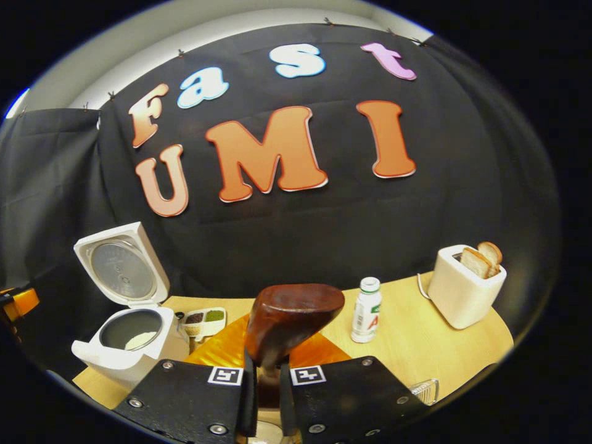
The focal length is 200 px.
- Is the cooker at less than 10 cm from the camera? Reply YES or NO. Not visible? Then just say "n/a".
= NO
- Can you see a small compartment tray? Reply YES or NO.
= YES
- Is there a small white bottle in view? Reply YES or NO.
= YES
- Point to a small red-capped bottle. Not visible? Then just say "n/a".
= n/a
